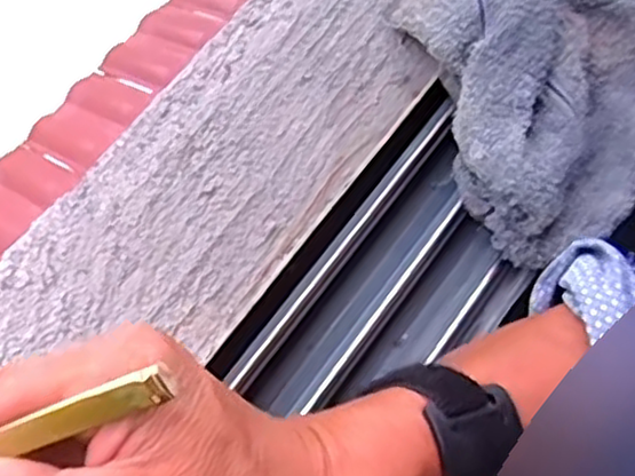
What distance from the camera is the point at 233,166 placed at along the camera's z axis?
41.1cm

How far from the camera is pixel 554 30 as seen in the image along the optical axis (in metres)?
0.394

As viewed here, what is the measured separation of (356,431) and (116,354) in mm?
90

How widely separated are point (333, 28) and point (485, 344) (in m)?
0.210

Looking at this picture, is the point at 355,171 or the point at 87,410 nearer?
the point at 87,410

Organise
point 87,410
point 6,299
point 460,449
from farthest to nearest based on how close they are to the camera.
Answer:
point 6,299, point 460,449, point 87,410

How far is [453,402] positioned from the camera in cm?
28.5

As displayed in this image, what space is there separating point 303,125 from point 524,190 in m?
0.128

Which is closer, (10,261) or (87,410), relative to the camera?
(87,410)

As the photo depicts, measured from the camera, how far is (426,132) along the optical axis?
42.0 centimetres

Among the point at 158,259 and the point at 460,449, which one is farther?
the point at 158,259

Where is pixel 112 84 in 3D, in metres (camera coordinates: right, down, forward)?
(-0.408, -0.307, 1.558)

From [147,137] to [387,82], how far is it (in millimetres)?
137

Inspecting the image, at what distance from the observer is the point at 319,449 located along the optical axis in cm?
26.3

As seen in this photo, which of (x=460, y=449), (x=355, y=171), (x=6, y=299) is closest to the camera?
(x=460, y=449)

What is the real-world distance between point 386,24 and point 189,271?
7.08 inches

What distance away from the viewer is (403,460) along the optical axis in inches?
10.44

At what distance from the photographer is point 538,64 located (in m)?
0.385

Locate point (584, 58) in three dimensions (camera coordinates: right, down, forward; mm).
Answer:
(139, -94, 420)

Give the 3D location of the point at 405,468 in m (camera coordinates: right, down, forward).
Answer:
(0.029, 0.077, 0.265)

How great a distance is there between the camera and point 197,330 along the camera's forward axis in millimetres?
383

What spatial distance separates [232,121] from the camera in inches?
16.45

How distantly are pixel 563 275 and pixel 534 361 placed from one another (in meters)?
0.052
